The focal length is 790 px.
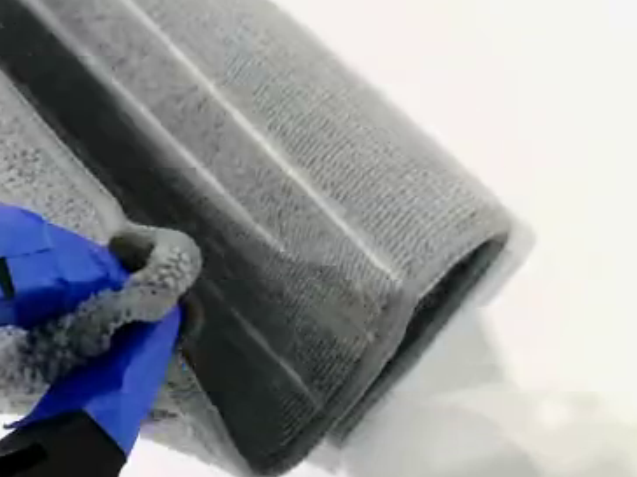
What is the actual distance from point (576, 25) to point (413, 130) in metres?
0.040

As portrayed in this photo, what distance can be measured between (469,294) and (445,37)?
0.058 m

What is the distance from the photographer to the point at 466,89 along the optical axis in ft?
0.575

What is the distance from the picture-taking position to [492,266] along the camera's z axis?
182mm

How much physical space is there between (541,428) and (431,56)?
0.085 metres

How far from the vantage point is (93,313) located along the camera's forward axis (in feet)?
0.383

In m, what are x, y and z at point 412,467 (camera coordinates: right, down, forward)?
(0.023, 0.057, 0.202)

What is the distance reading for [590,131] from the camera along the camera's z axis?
16.4 cm

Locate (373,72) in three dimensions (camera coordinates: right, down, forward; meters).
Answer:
(0.013, -0.039, 0.185)

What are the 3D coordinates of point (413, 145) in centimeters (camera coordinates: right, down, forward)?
(2.1, -2.1, 18.1)

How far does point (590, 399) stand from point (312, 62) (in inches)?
3.79

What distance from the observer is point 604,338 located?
17.1cm

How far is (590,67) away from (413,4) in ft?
0.131

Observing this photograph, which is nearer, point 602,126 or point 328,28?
point 602,126

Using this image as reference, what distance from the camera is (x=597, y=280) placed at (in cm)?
17.0

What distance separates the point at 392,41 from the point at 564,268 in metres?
0.062

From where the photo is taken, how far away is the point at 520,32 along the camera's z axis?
6.57 inches

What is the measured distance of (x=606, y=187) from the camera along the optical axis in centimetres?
16.5

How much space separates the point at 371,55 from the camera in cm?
18.5
